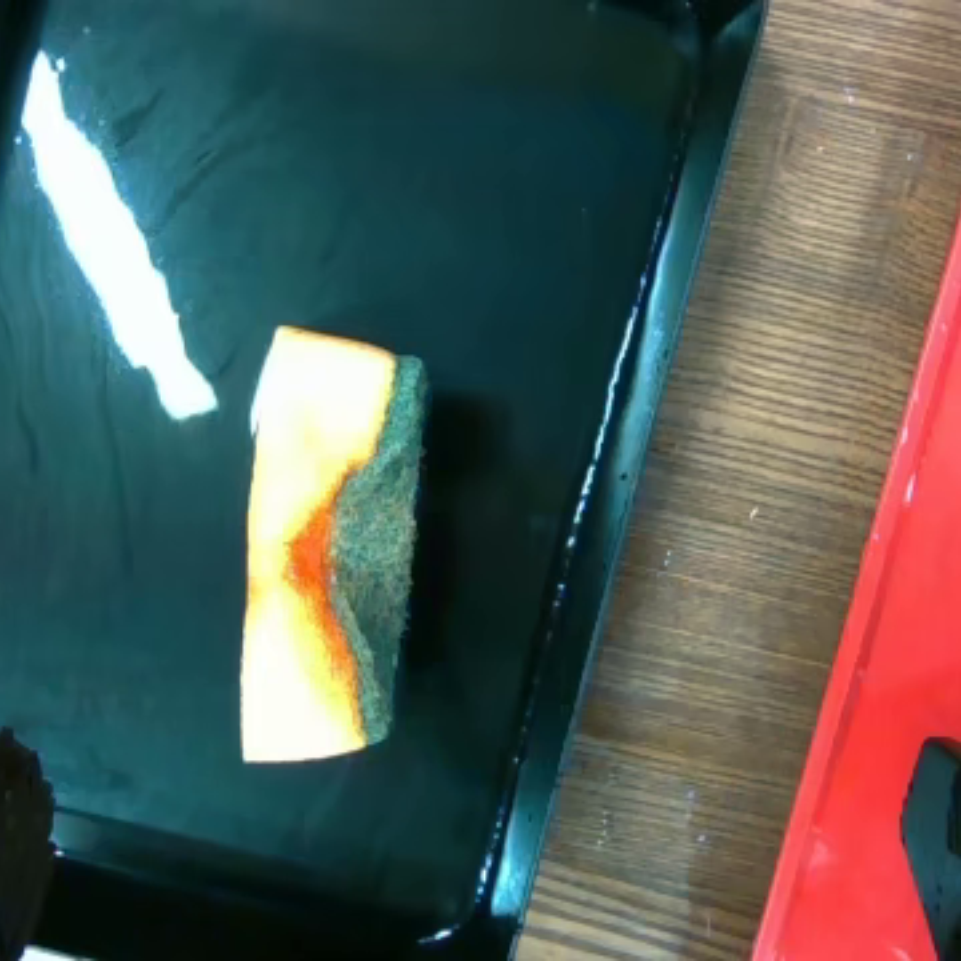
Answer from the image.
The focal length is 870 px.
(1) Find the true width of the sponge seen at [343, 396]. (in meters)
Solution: 0.04 meters
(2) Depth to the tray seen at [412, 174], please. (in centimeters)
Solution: 23 centimeters
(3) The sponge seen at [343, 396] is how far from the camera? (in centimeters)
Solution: 19 centimeters
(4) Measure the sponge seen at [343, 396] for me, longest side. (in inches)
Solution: 4 inches
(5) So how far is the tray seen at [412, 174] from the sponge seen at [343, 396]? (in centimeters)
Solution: 7 centimeters
